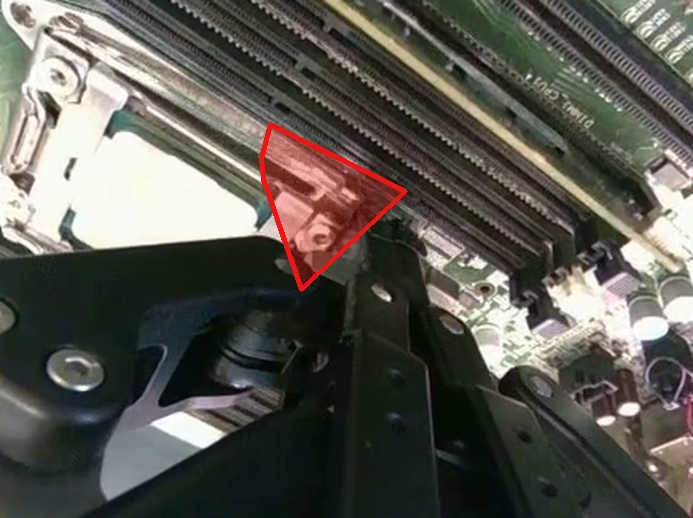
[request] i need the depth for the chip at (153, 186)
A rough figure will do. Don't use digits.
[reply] Fifteen centimetres
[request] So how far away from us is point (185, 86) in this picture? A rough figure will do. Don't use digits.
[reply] Fourteen centimetres
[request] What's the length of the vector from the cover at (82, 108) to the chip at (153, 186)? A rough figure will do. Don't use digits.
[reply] Two centimetres
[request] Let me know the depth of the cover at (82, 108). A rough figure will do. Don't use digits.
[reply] Fourteen centimetres
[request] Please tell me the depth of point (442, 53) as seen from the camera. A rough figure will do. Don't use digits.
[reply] Thirteen centimetres
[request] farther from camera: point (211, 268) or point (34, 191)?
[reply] Point (34, 191)
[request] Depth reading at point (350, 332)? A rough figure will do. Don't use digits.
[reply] Ten centimetres
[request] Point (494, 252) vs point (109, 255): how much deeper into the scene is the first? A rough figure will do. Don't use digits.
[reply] Six centimetres
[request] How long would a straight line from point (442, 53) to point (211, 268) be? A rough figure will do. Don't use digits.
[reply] Six centimetres
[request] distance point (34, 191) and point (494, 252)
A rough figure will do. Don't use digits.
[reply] Twelve centimetres
